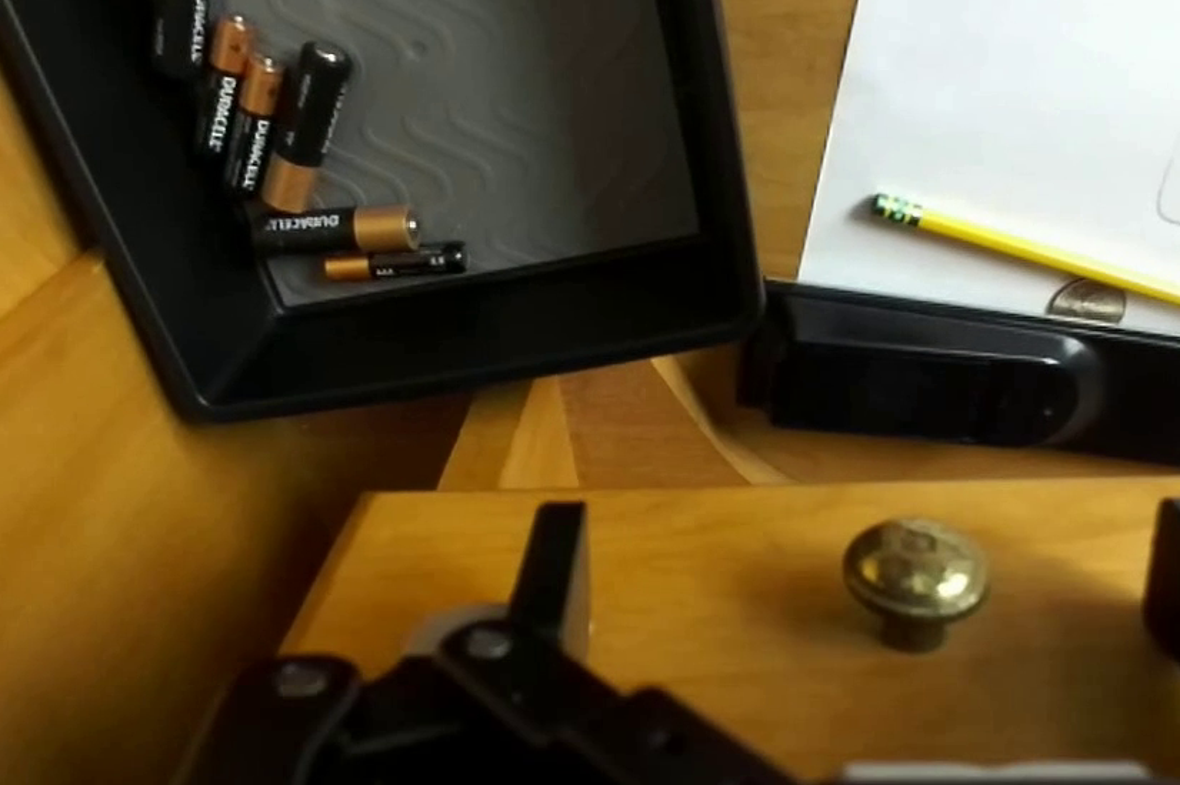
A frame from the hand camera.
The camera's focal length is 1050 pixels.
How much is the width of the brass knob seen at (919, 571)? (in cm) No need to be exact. Roughly 2 cm.
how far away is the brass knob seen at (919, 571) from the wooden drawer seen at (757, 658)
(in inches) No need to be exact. Straight line: 1 in.
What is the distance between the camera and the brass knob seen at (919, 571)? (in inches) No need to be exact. I'd say 6 in.
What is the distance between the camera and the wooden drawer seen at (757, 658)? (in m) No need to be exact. Around 0.16 m.
